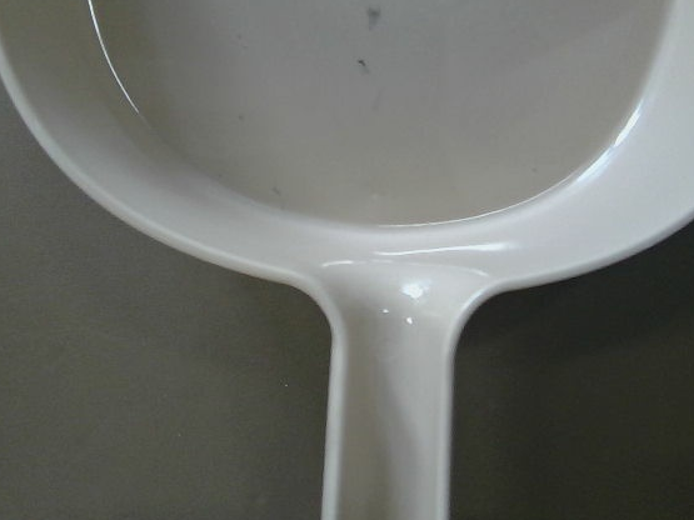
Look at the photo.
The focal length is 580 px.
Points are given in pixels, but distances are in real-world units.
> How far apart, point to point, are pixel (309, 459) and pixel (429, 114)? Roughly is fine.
13 centimeters
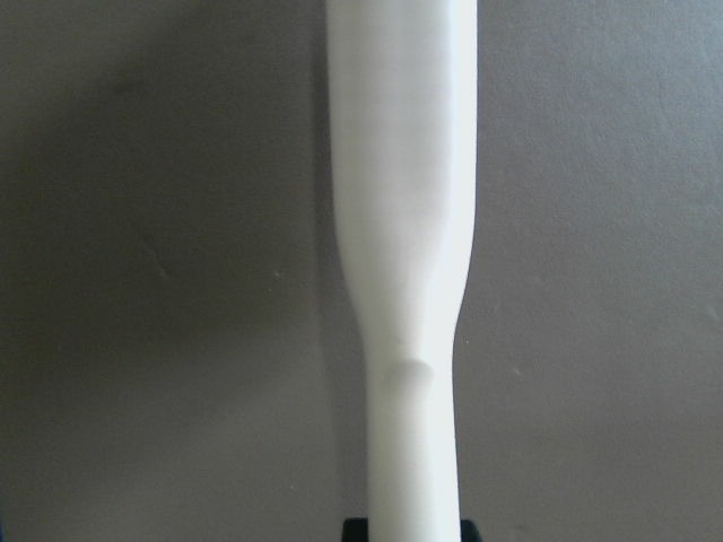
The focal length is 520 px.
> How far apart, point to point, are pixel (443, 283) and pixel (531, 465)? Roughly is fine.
15 centimeters
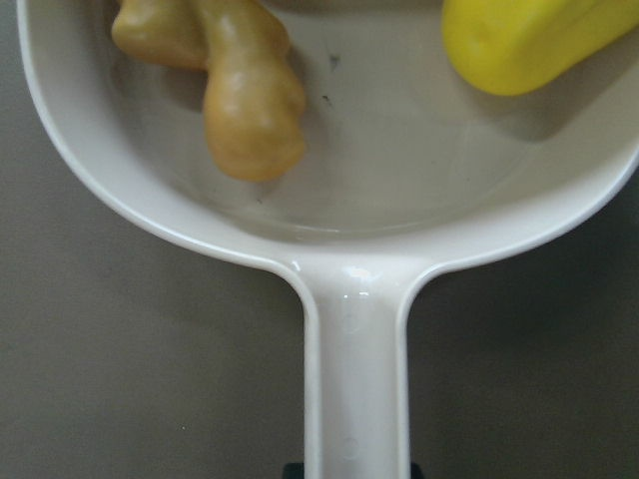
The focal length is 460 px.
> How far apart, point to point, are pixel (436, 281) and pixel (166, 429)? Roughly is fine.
13 centimeters
